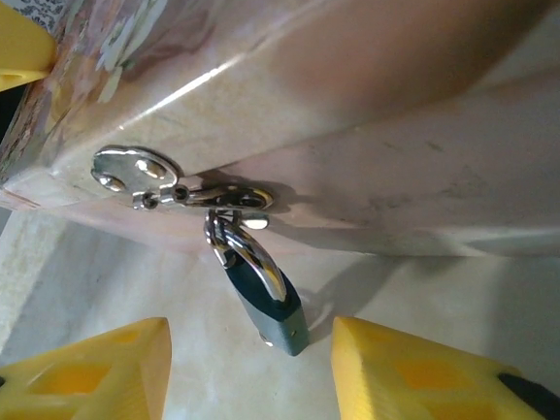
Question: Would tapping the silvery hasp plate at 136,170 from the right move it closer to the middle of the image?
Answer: no

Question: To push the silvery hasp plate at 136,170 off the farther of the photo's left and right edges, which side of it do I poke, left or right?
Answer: left

